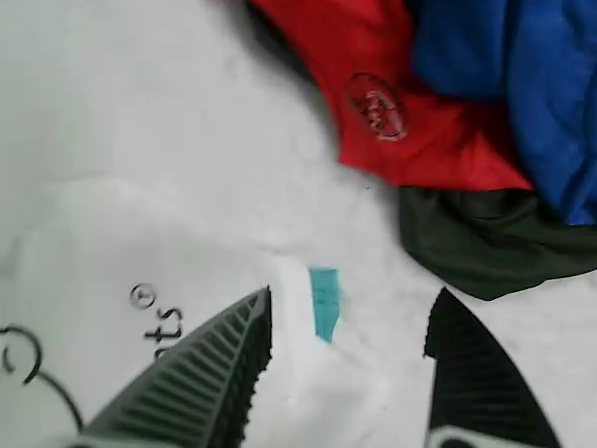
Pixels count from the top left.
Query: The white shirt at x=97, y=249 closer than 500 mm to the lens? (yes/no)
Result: yes
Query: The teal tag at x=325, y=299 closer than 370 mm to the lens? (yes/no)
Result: yes
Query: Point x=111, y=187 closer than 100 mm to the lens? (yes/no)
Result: no
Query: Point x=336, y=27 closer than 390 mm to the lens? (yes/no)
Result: yes
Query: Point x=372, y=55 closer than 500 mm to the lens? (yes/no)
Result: yes
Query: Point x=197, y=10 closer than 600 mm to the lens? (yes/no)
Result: yes
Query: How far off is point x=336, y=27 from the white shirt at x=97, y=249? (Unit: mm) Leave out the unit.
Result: 188
